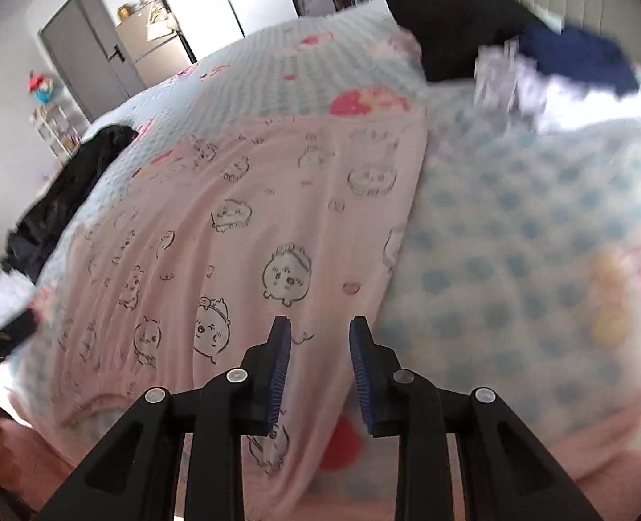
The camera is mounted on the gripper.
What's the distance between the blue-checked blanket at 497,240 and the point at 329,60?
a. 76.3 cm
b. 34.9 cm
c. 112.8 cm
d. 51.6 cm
d. 51.6 cm

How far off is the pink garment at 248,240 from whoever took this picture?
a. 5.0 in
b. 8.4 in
b. 8.4 in

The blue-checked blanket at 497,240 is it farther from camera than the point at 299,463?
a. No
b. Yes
b. Yes

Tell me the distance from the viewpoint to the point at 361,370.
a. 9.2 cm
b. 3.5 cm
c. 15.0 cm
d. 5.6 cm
a. 9.2 cm

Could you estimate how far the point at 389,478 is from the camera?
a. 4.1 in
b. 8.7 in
a. 4.1 in

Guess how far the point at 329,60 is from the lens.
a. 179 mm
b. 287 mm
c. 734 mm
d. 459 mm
d. 459 mm

